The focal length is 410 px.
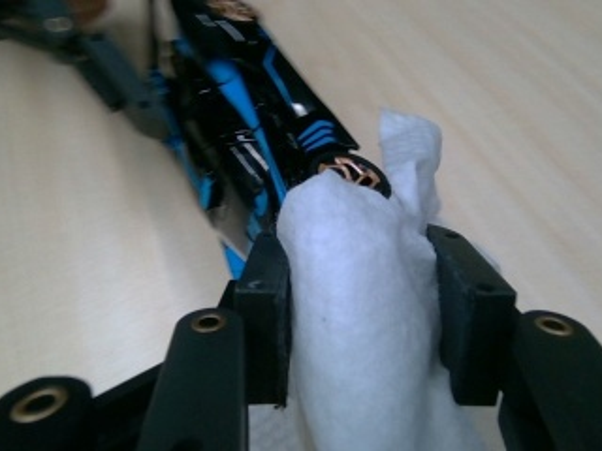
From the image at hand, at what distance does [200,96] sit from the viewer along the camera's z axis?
0.490 ft

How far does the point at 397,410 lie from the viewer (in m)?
0.072

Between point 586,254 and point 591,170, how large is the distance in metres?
0.046

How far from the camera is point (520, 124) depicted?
194 mm

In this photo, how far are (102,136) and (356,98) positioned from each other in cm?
12.9

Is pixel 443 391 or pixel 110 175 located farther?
pixel 110 175

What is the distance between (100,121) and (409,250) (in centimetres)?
18.7

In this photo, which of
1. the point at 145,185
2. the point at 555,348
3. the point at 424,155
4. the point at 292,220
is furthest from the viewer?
the point at 145,185

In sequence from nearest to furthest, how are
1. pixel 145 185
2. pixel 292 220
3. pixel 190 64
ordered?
pixel 292 220 < pixel 190 64 < pixel 145 185

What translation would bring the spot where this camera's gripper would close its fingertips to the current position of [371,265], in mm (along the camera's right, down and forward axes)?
(1, 1, -34)

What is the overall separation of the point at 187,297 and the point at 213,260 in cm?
1.8

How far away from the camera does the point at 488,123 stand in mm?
195

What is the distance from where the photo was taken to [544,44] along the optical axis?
226mm

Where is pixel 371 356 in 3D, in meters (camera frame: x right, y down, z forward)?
(0.013, 0.023, 0.073)

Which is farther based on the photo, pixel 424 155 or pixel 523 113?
pixel 523 113

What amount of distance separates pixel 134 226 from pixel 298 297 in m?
0.119

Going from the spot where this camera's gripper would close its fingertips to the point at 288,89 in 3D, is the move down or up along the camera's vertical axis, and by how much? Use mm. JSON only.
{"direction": "up", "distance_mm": 50}

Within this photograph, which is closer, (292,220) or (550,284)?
(292,220)

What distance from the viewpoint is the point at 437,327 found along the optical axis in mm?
82

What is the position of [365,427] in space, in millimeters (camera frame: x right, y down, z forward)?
(11, 36, 71)

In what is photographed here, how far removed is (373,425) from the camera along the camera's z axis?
0.233 ft

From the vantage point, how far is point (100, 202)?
18.4 centimetres

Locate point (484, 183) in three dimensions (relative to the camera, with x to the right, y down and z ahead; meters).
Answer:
(0.081, -0.019, 0.177)

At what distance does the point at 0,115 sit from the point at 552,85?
11.36 inches

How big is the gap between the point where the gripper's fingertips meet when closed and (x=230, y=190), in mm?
51

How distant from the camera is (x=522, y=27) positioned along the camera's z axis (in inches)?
9.26

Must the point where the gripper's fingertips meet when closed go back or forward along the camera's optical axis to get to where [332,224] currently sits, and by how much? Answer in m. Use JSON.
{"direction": "back", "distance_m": 0.029}
